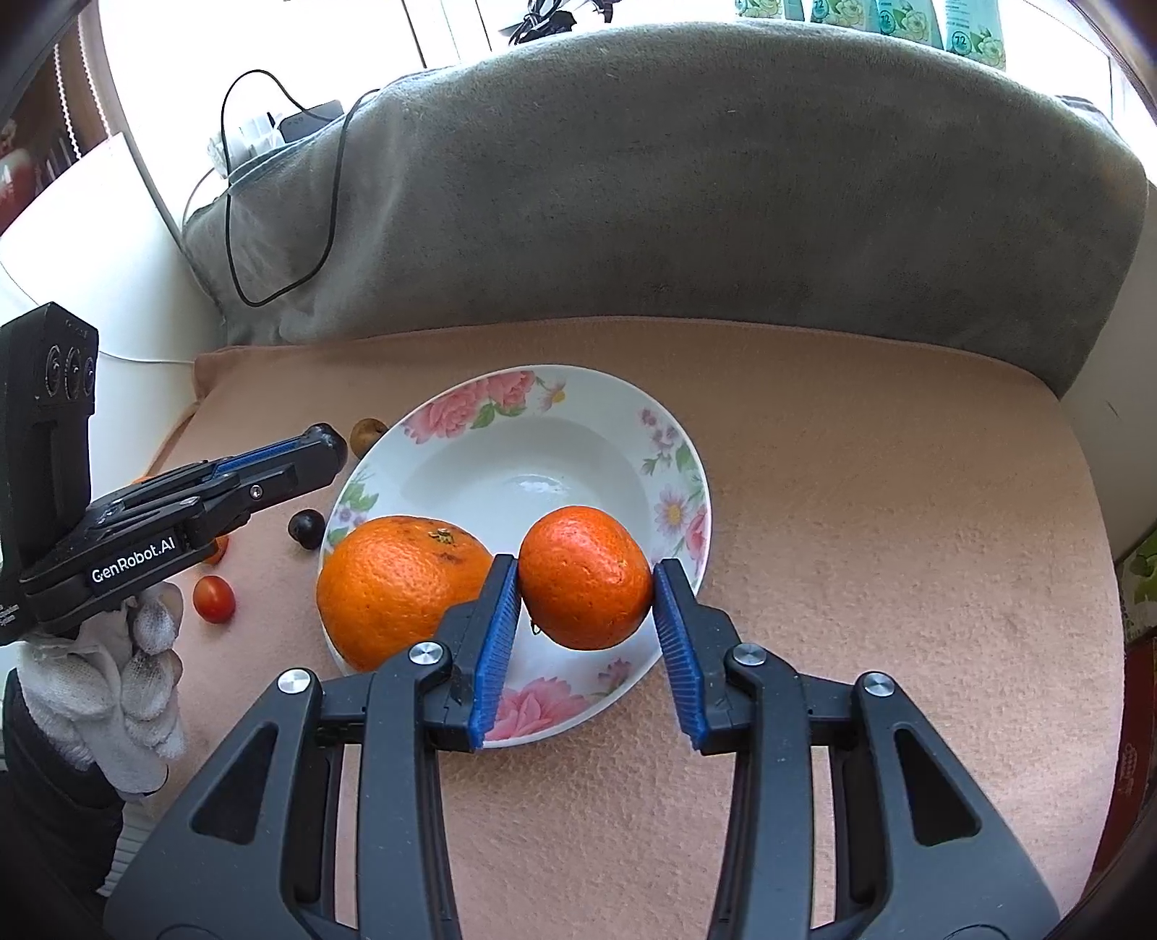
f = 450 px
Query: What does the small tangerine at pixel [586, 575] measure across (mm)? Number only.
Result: 34
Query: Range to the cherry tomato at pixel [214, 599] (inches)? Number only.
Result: 7.7
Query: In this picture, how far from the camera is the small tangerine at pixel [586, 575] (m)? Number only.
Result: 0.104
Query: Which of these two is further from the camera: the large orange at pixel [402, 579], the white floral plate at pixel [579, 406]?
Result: white floral plate
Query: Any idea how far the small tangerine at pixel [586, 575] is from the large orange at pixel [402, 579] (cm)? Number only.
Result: 6.3
